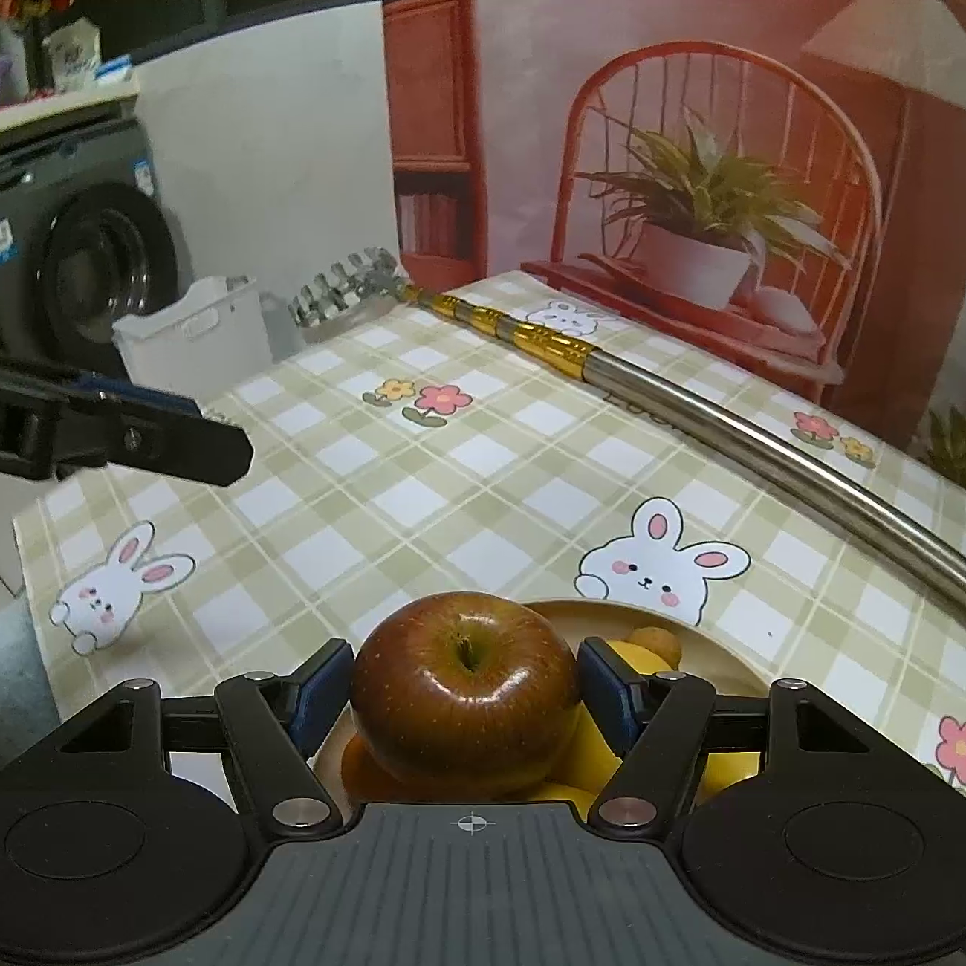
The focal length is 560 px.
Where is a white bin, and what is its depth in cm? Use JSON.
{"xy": [200, 347], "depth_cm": 103.3}
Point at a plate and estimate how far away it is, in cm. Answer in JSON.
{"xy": [575, 618], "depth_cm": 23.5}
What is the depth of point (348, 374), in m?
0.441
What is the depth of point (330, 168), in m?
1.091
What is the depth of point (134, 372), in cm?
96.6
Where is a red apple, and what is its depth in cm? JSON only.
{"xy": [464, 686], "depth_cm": 11.5}
